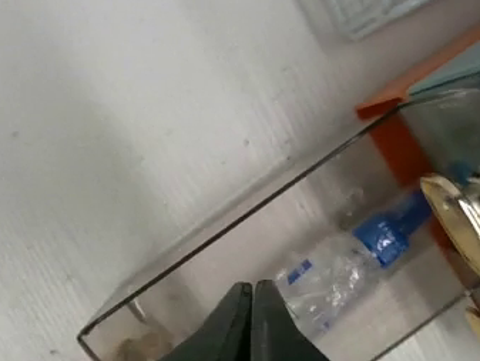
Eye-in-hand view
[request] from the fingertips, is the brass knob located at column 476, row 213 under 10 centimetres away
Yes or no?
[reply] yes
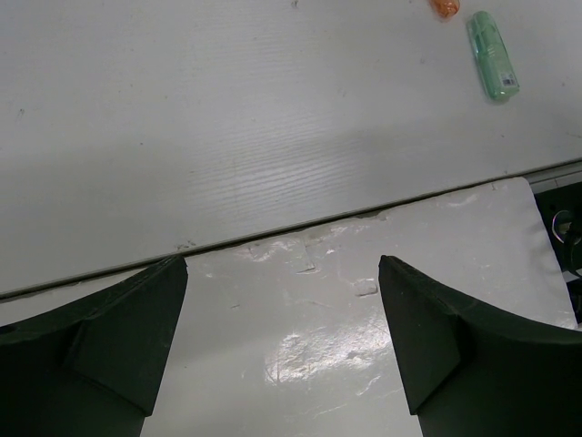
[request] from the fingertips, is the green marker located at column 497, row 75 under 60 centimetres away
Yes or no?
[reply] yes
